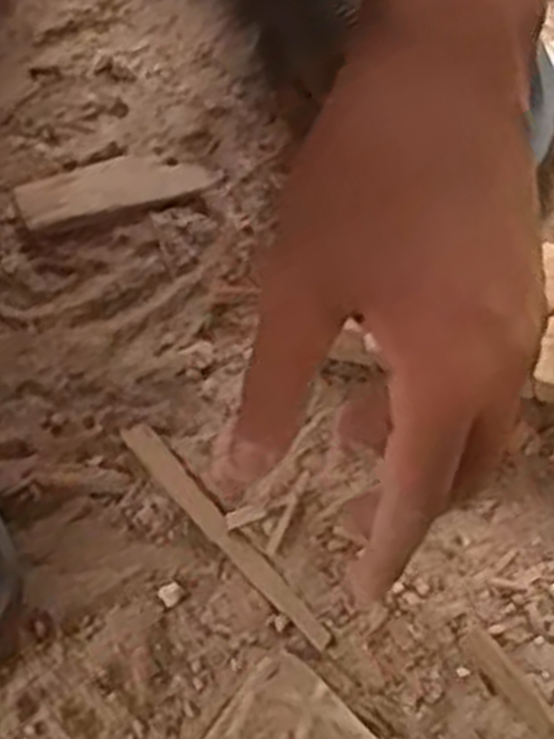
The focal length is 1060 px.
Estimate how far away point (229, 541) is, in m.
0.47
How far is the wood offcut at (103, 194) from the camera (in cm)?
50.3
